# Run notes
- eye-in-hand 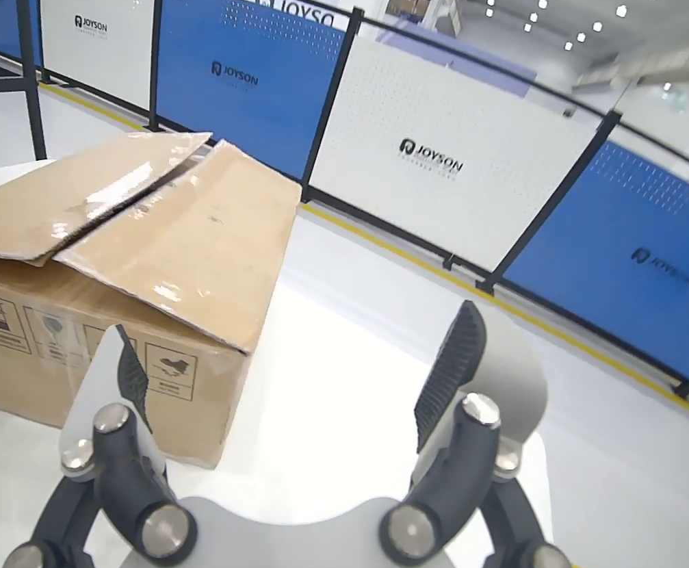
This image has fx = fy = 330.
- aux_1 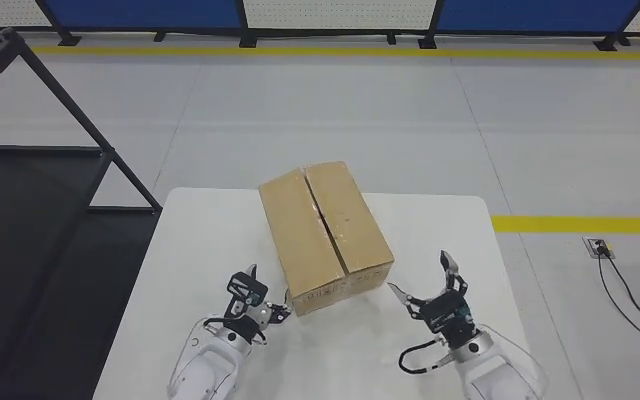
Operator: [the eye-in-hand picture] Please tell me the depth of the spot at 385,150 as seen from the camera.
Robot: 226 cm
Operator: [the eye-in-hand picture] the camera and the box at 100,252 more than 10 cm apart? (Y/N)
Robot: Y
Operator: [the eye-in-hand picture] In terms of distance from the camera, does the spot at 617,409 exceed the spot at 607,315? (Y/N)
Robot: N
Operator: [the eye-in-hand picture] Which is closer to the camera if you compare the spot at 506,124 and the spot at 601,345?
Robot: the spot at 506,124
